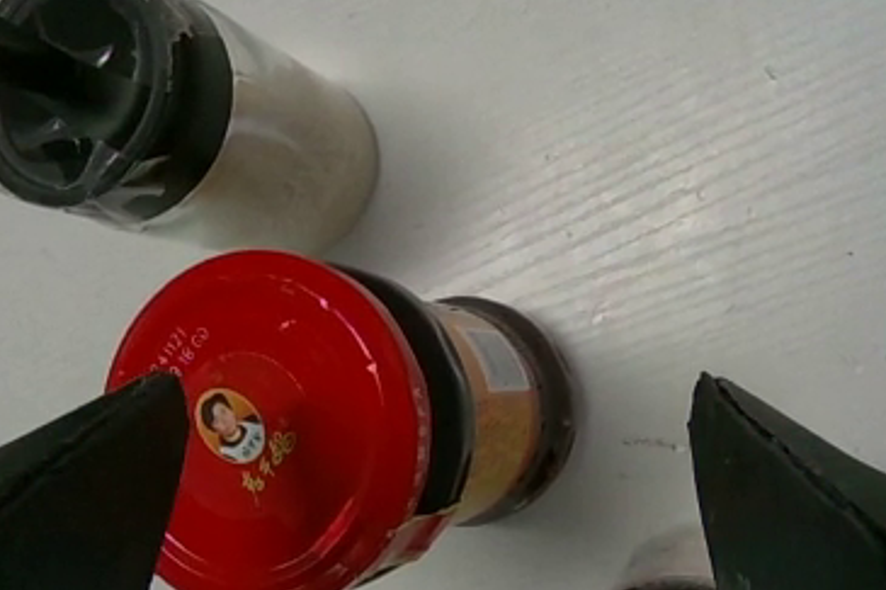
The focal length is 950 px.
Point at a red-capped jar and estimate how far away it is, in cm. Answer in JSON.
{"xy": [370, 418], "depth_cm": 16.1}
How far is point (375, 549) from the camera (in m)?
0.160
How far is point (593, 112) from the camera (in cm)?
29.2
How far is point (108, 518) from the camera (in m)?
0.116
